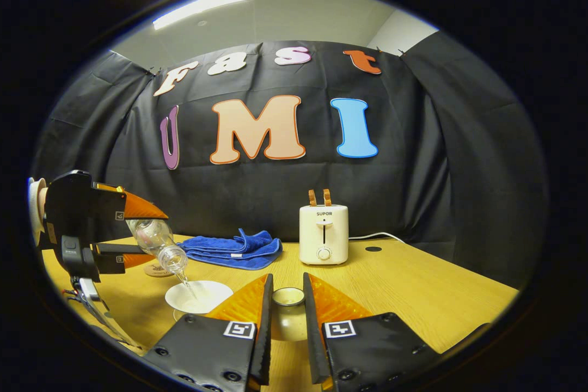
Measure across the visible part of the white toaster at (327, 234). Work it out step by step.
Actual size ~ 12.3 cm
Edge pixels: (299, 234), (348, 234)
Size in pixels = 348 - 299 = 49 px
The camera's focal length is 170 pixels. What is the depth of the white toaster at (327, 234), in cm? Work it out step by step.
Distance = focal length * actual size / size in pixels = 170 * 12.3 / 49 = 42.7 cm
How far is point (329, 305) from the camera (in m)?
0.088
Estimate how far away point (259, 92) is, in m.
0.631
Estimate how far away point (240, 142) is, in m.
0.643
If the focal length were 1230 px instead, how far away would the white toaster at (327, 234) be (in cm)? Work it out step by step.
Distance = focal length * actual size / size in pixels = 1230 * 12.3 / 49 = 308.8 cm
